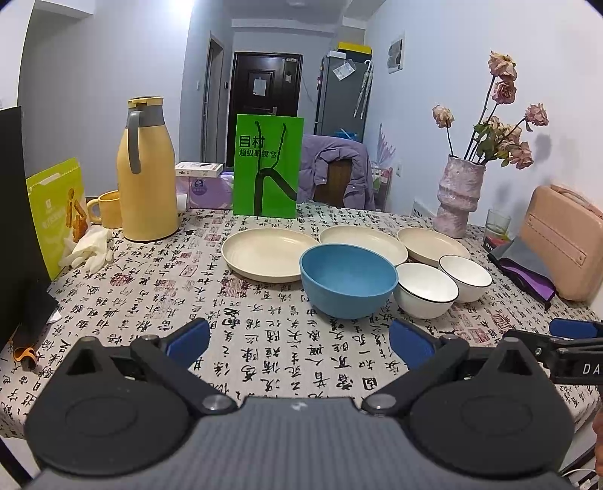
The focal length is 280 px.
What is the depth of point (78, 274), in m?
0.42
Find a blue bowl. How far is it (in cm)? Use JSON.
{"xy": [348, 281], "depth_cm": 47.5}
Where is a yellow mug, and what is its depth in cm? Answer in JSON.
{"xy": [107, 203], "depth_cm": 57.8}
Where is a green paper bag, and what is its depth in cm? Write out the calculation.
Pixel: (268, 141)
Opposite edges: (234, 163), (299, 168)
Span in pixels = √((299 − 234)² + (168 − 163)²) = 65 px
Real span ≈ 17.0 cm
Depth = focal length × real span / span in pixels = 280 × 17.0 / 65 = 73.2 cm
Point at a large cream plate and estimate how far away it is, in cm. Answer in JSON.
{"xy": [262, 254], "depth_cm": 57.3}
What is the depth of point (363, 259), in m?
0.47
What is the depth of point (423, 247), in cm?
69.3
